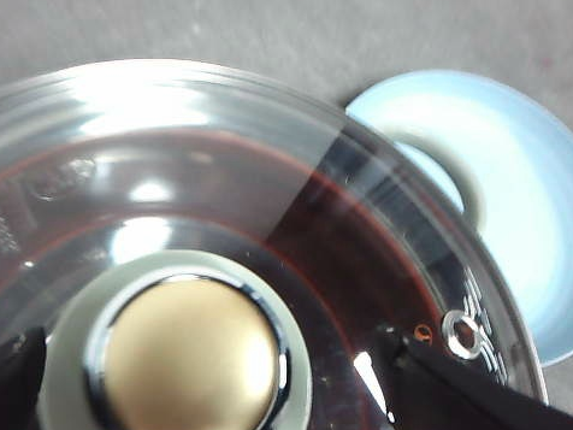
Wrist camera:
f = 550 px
Which side of the blue plate @ (507, 162) do I nudge, left or right, so it ends up closer to the middle of the image? -> right
For a narrow frame that holds only half the photo, right or left, which half should go in so the part of the blue plate @ (507, 162) is excluded? -> left
